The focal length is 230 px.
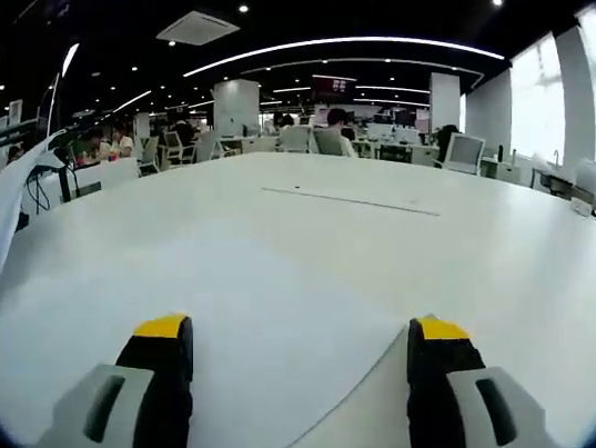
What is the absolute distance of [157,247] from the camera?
20.8 cm

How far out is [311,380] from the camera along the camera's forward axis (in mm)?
91

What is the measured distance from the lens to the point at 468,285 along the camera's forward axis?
5.75 inches

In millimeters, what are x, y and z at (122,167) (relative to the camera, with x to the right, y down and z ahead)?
(-1546, -484, 1591)

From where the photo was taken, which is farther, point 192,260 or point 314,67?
point 314,67

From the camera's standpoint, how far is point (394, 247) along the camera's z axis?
0.21 metres

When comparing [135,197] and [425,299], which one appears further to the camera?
[135,197]

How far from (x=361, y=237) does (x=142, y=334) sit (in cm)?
20.8

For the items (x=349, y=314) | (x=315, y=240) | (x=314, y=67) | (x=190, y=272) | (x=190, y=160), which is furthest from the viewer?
(x=314, y=67)

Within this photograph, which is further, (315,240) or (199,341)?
(315,240)

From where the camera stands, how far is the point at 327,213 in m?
0.29

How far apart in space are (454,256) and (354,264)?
0.341 ft

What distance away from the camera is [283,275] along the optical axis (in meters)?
0.17

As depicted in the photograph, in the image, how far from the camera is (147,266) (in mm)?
175

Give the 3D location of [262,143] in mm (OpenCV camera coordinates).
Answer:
(-555, -1241, 3465)

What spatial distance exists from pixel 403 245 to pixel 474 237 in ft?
0.35

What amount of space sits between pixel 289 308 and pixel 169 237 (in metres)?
0.17

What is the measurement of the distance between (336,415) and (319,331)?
0.05m

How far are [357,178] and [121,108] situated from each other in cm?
702.5

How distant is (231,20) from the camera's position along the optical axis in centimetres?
221.4

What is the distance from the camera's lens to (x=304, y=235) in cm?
23.9

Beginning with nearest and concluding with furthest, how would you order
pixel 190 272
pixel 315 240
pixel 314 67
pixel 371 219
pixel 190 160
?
pixel 190 272
pixel 315 240
pixel 371 219
pixel 190 160
pixel 314 67

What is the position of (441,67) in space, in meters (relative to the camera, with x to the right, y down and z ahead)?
(3.186, -3.455, 3.591)
